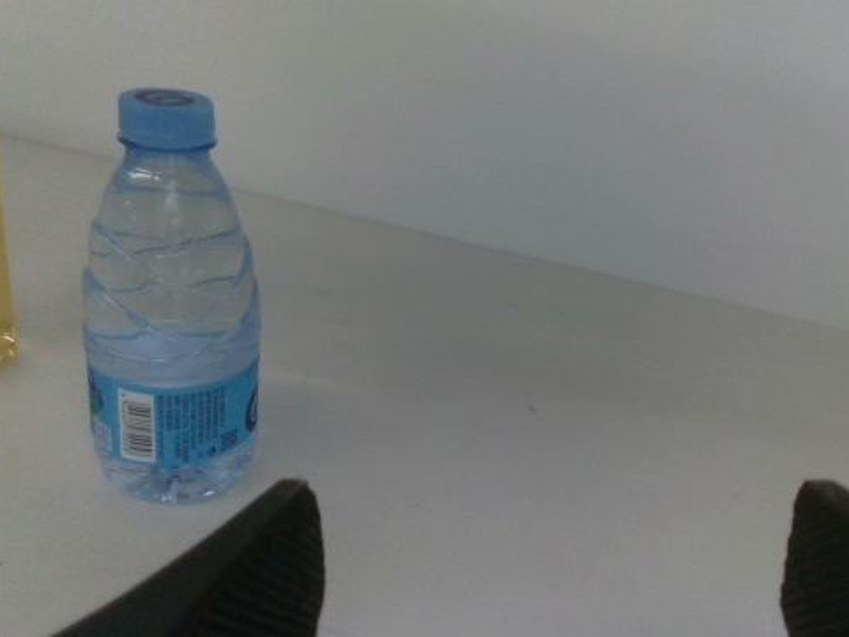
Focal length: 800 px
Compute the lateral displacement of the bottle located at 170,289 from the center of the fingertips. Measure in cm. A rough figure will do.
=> 14 cm left
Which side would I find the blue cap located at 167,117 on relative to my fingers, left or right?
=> left
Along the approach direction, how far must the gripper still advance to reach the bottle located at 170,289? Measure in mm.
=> 186 mm
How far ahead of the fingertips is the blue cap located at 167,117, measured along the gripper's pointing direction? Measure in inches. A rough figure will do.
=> 7 in
